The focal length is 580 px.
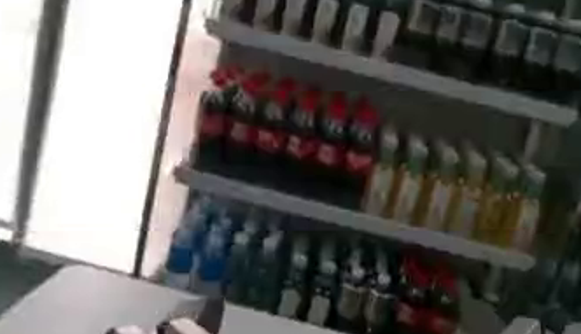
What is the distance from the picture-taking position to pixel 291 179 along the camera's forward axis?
1.410 metres

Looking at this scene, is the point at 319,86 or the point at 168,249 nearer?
the point at 168,249

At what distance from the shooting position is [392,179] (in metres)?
1.374

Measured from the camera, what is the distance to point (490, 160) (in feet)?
4.626

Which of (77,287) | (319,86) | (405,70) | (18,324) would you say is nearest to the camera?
(18,324)

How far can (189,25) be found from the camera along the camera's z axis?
1.326 m

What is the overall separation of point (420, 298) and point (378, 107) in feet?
1.870

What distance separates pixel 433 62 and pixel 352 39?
205 mm

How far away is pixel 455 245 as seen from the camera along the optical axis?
4.460 ft

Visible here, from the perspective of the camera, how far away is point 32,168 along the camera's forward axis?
207.2 centimetres

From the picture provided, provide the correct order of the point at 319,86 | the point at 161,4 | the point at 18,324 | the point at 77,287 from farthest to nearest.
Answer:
the point at 161,4 → the point at 319,86 → the point at 77,287 → the point at 18,324

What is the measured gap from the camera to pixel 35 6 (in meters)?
2.024

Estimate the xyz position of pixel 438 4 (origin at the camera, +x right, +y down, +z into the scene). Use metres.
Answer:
(0.345, -0.380, 1.333)

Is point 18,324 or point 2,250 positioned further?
point 2,250

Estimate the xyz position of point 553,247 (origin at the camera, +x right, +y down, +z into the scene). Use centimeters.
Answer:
(60.8, 18.5, 130.8)

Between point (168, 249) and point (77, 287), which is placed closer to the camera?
point (77, 287)

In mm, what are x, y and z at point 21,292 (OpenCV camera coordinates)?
(-936, 439, 2043)

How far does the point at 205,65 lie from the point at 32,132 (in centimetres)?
89.5

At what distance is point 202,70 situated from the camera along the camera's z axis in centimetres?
144.2

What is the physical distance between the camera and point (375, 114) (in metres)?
1.423

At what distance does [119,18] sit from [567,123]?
4.818 ft

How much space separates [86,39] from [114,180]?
50.6 centimetres

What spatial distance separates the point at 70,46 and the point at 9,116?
1.158ft
